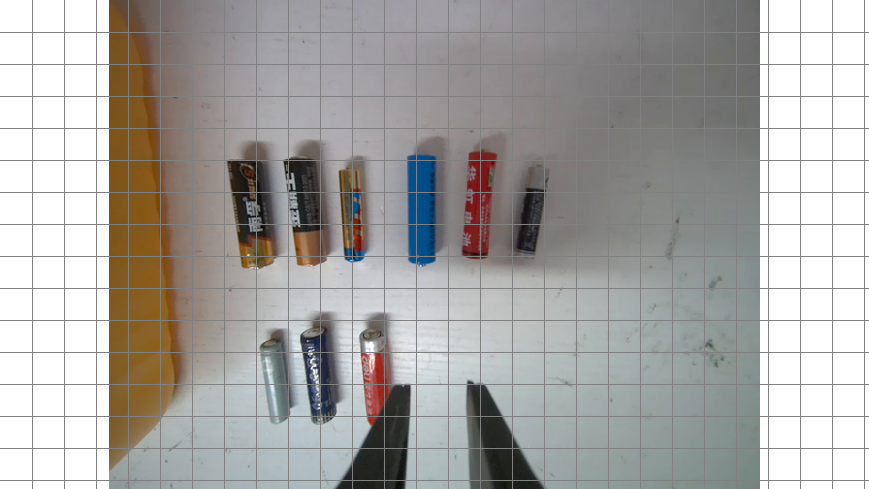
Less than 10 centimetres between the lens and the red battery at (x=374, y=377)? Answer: no
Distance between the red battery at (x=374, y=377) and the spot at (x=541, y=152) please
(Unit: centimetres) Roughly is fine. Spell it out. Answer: fourteen centimetres
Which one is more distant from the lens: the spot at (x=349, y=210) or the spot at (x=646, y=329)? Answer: the spot at (x=646, y=329)
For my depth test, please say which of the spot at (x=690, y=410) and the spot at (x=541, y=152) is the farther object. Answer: the spot at (x=690, y=410)
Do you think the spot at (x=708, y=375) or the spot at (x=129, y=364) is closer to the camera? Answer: the spot at (x=129, y=364)
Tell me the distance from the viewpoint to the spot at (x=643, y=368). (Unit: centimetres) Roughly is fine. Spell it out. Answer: sixteen centimetres
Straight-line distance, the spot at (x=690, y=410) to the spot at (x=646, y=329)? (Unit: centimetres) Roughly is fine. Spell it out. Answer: six centimetres
